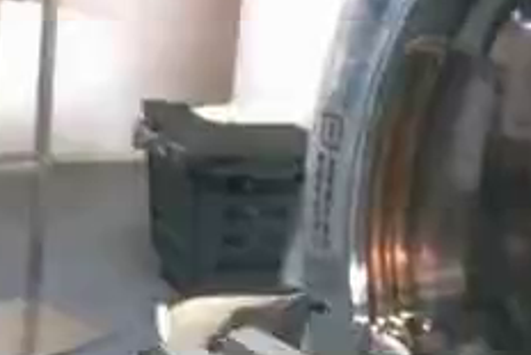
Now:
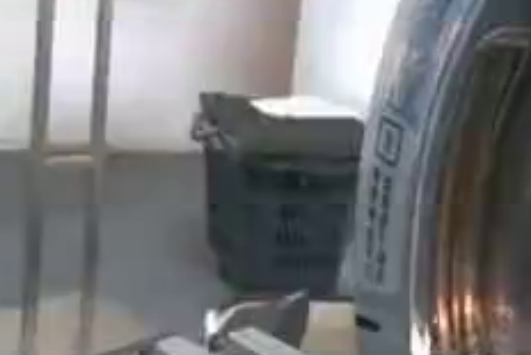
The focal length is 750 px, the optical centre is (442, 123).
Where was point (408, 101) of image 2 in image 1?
[346, 100]
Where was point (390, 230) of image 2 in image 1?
[333, 214]
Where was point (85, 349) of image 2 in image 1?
[32, 351]
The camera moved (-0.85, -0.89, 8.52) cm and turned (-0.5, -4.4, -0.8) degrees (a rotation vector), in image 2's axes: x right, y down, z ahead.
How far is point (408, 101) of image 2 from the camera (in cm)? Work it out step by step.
Same point in image 1: (346, 100)
Lens distortion: small
With the camera's turn undone = (346, 100) rotated by (0.5, 4.4, 0.8) degrees = (404, 93)
Disparity in y = 93 - 101 = -8 px, too small to triangulate
Depth ≈ 35.5 cm
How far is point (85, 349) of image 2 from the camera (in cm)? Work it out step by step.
Same point in image 1: (32, 351)
Lens distortion: too large to triangulate
Depth ≈ 137.9 cm
